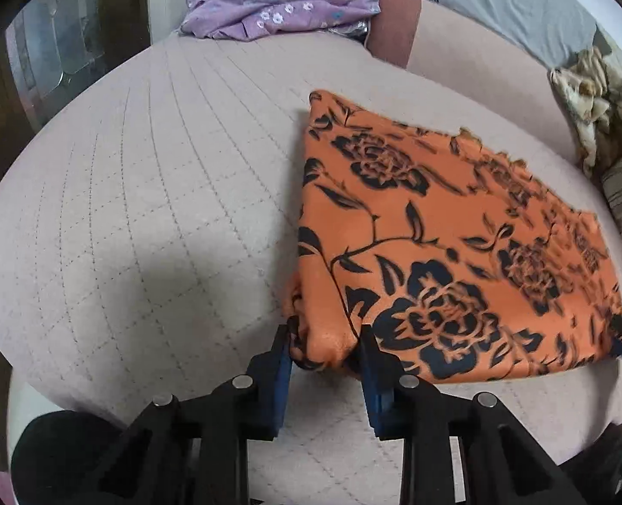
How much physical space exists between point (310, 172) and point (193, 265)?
9.0 centimetres

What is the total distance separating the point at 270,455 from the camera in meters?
0.103

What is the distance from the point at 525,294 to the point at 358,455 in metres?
0.157

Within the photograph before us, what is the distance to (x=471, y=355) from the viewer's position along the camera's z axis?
0.119 meters

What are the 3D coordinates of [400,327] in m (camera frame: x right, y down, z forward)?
(0.045, 0.038, 0.125)

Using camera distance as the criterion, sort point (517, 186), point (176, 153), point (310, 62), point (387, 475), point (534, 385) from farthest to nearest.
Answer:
point (310, 62) → point (517, 186) → point (176, 153) → point (534, 385) → point (387, 475)

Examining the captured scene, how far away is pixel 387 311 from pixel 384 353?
3.8 centimetres

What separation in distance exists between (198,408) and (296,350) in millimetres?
50

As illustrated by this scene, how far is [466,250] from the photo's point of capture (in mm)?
158

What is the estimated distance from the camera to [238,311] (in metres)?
0.137

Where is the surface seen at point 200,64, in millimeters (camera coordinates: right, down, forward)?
(-179, -301, 320)

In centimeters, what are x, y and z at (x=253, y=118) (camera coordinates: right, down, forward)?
(-5.8, -13.4, 23.8)

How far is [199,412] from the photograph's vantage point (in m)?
0.062

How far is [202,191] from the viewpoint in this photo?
0.579 ft

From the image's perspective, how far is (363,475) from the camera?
0.335 ft

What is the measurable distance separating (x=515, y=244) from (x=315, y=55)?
1.422ft

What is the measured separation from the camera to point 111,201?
16.2 centimetres

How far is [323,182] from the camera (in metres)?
0.159

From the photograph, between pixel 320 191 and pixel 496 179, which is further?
pixel 496 179

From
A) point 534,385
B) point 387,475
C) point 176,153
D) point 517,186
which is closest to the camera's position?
point 387,475

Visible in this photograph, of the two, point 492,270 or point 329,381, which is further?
point 492,270

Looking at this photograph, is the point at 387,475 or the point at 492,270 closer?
the point at 387,475

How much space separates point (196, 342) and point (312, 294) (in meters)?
0.069
